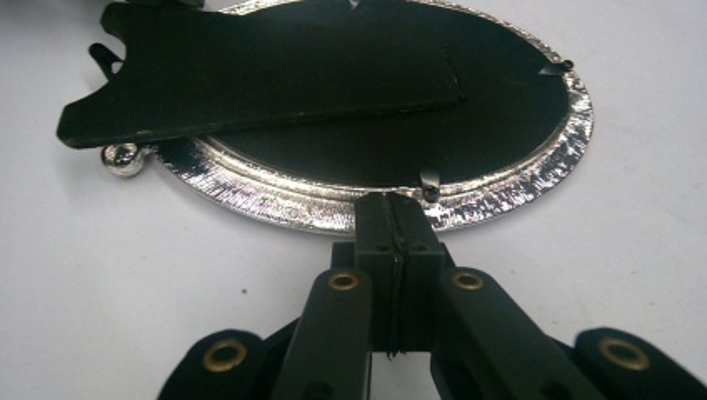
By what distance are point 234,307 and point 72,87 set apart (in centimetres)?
10.6

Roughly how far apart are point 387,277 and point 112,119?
0.272ft

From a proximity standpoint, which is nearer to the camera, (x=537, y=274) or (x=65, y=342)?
(x=65, y=342)

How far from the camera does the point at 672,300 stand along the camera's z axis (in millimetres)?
115

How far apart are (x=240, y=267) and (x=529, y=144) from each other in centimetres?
9.6

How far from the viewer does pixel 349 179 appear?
0.100 metres

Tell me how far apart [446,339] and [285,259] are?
55mm

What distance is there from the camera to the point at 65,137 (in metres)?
0.089

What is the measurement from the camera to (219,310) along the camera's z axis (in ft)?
0.325

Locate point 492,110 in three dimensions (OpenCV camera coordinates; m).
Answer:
(0.048, -0.030, 0.123)

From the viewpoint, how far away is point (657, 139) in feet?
0.501

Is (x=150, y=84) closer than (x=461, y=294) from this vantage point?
No

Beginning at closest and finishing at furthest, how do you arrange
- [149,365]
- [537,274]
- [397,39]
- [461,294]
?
[461,294], [149,365], [537,274], [397,39]

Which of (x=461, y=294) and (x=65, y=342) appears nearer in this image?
(x=461, y=294)

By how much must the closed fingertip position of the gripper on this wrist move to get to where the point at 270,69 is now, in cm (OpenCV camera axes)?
(-3.7, -5.1, 1.1)

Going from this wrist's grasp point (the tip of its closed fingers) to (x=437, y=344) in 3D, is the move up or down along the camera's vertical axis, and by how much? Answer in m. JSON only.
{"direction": "down", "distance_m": 0.021}

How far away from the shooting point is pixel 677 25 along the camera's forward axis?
0.654 feet

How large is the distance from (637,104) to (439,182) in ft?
0.420

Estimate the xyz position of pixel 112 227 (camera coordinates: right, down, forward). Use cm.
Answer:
(-7.2, 0.8, 10.8)

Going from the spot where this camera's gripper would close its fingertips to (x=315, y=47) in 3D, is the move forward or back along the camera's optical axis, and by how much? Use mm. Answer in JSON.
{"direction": "forward", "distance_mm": 26}

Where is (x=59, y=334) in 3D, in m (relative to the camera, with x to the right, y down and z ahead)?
(-0.075, 0.034, 0.092)

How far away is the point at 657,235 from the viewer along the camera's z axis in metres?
0.127

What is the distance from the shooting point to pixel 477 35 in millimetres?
161

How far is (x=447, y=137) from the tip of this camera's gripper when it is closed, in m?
0.033

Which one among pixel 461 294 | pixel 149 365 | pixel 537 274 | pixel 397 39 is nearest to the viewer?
pixel 461 294

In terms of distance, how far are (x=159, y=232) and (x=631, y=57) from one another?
22.6 cm

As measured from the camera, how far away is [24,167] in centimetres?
11.5
